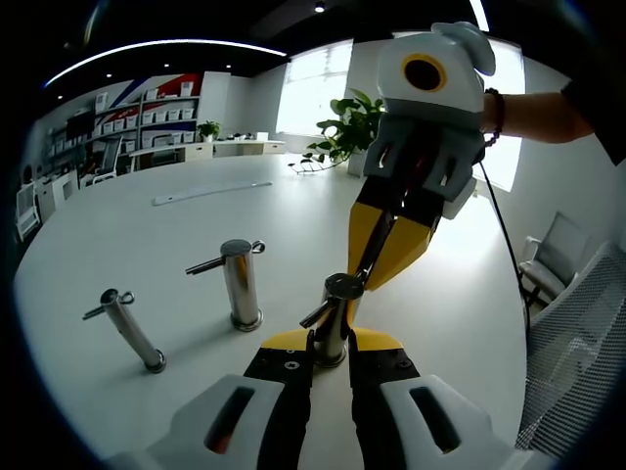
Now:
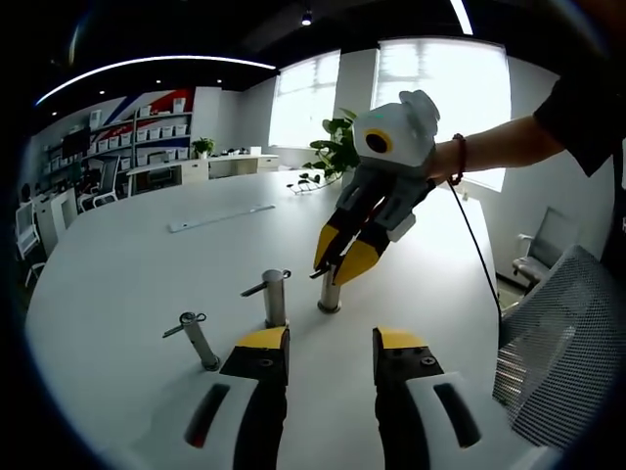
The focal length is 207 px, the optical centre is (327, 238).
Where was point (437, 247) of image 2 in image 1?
[453, 237]
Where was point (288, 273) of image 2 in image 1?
[260, 247]
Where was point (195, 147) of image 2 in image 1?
[200, 130]
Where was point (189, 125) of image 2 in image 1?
[196, 109]
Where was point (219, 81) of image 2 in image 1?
[228, 67]
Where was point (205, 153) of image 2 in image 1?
[211, 136]
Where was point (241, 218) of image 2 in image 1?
[232, 193]
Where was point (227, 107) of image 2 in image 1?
[235, 92]
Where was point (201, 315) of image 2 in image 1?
[129, 296]
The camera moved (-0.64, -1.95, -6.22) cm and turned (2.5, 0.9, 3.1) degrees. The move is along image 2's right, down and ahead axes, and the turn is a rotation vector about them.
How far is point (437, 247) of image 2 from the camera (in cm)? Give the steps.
Same point in image 1: (453, 237)
Lens distortion: too large to triangulate
Depth ≈ 43.3 cm
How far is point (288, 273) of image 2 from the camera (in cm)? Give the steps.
Same point in image 1: (260, 247)
Lens distortion: small
Without the rotation = (260, 247) rotated by (-2.5, -0.9, -3.1) degrees = (257, 260)
Shift in x = 257 − 288 = -31 px
Pixels from centre = 257 − 327 = -70 px
Depth = (focal length × move right − pixels from centre × move ahead) ÷ shift = (207 × (-0.64) − (-70) × (-6.22)) ÷ (-31) = (-132.48 − 435.4) ÷ (-31) = -567.88 ÷ (-31) = 18.3 cm
